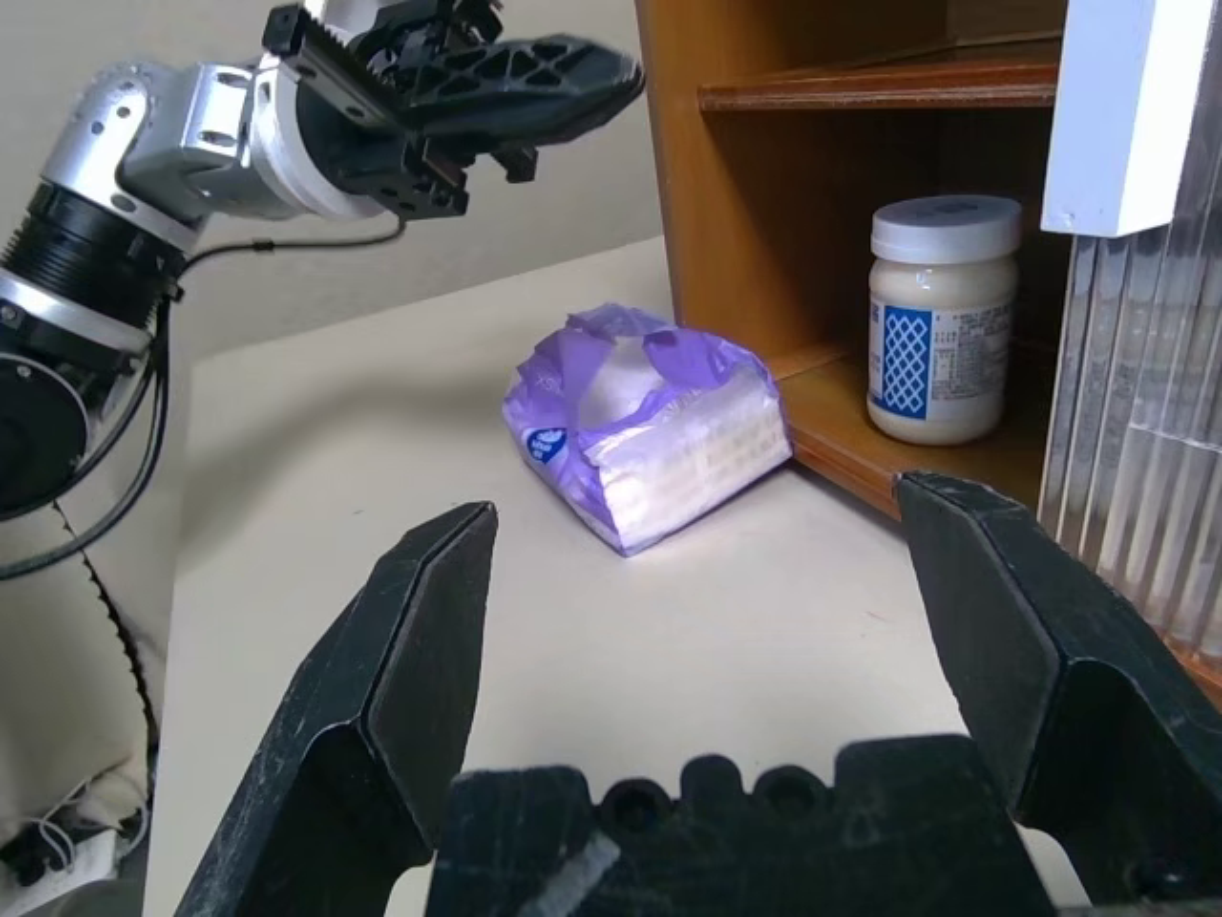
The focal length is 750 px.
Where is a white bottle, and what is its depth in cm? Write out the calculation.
Location: (944, 277)
Endpoints: (938, 444), (948, 198)
Apparent size = sqrt((948 - 938)^2 + (444 - 198)^2) = 246 px
Physical size: about 9.0 cm
Distance = focal length * physical size / apparent size = 750 * 9.0 / 246 = 27.4 cm
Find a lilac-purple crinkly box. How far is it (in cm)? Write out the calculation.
Location: (646, 419)
Endpoints: (542, 479), (737, 348)
Apparent size = sqrt((737 - 542)^2 + (479 - 348)^2) = 235 px
Physical size: about 9.4 cm
Distance = focal length * physical size / apparent size = 750 * 9.4 / 235 = 30.0 cm
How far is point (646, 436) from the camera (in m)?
0.28
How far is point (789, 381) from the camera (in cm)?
36.0
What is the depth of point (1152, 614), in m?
0.19
